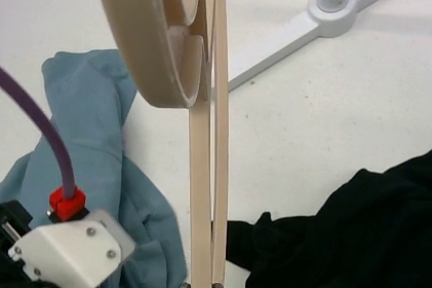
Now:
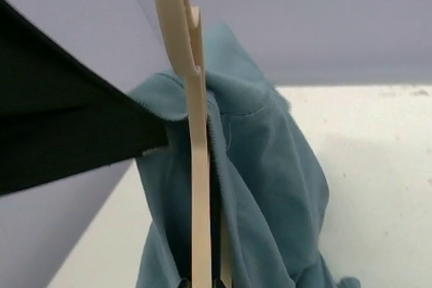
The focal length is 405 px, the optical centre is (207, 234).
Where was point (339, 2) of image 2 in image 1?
out of view
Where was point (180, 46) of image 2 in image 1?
moved
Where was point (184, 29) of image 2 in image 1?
moved
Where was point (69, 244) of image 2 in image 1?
out of view
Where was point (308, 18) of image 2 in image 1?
out of view
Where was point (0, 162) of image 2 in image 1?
out of view
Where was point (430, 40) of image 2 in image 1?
out of view
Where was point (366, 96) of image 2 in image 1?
out of view
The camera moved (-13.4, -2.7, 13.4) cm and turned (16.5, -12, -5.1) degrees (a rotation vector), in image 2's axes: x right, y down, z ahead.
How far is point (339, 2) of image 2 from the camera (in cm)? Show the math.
Same point in image 1: out of view, so can't triangulate
Depth ≈ 54.2 cm
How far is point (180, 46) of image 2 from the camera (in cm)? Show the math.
Same point in image 1: it moved, so can't triangulate
Depth ≈ 11.7 cm
